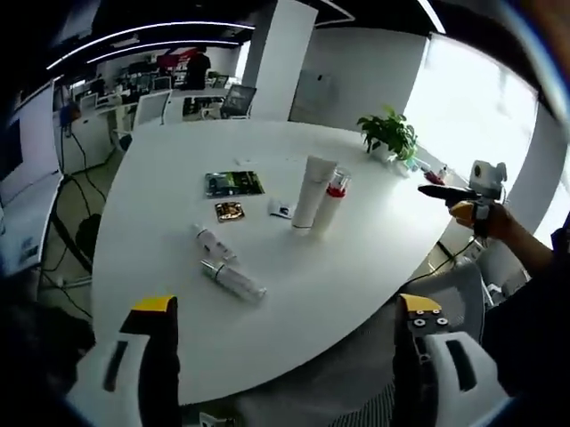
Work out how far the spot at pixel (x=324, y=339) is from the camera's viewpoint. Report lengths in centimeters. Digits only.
25.2
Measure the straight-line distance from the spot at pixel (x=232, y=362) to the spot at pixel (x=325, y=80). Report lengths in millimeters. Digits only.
3742
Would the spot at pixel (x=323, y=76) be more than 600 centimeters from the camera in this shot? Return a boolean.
False
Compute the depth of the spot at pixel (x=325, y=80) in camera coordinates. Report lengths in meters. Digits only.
2.747
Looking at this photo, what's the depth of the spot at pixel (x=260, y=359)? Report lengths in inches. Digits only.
8.3
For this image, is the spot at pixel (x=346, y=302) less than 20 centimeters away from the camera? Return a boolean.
False
